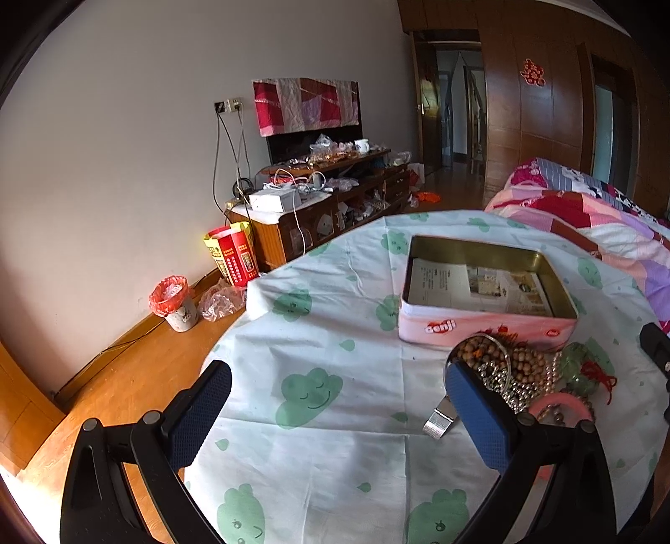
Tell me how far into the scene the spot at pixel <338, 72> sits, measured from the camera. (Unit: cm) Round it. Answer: 151
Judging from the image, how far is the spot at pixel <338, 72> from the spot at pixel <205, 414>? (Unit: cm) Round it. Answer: 227
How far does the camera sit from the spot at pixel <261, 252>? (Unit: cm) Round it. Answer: 141
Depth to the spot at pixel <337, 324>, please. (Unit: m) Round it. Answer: 0.27
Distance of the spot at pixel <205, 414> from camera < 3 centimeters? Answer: No
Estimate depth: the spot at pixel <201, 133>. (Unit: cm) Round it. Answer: 107
